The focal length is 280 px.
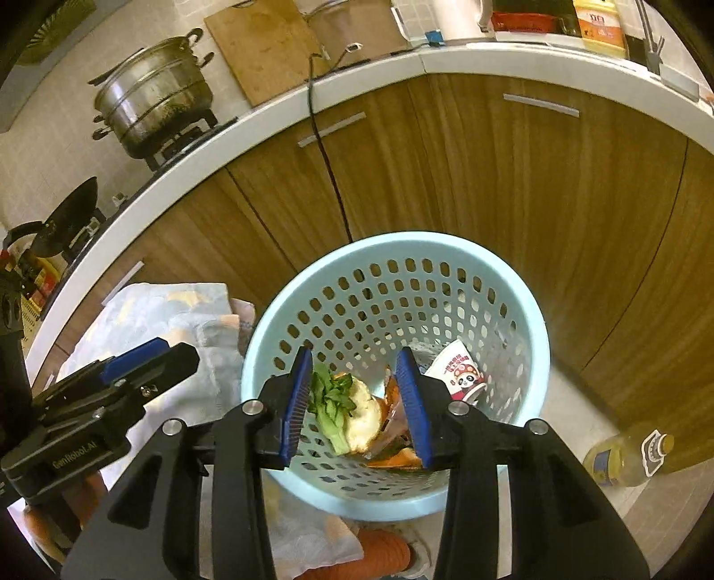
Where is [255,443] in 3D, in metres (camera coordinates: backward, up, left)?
(-0.064, -0.043, 0.028)

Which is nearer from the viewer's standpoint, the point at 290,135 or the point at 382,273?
the point at 382,273

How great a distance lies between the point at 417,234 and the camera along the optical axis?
27.9 centimetres

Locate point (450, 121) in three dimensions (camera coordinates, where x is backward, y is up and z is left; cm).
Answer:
(-49.4, 37.1, -20.7)

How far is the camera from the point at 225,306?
328 mm

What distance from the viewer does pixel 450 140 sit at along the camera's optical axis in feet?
1.776

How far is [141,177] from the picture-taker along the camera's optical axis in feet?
2.297

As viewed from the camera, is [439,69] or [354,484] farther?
[439,69]

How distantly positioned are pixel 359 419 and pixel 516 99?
527mm

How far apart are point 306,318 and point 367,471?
0.187m

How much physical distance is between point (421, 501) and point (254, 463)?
0.127 metres

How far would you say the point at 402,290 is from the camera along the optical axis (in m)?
0.336

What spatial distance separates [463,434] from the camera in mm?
66

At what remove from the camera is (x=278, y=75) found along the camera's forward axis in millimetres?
698

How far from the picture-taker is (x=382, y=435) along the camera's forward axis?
0.268 m

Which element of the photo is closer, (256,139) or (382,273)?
(382,273)

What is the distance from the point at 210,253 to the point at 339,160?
0.304 m

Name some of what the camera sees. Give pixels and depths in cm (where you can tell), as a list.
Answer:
- oil bottle [625, 460]
- light blue perforated waste basket [527, 312]: 18.2 cm
- printed paper cup [460, 370]: 31.5 cm
- green leafy vegetable [330, 401]: 29.6 cm
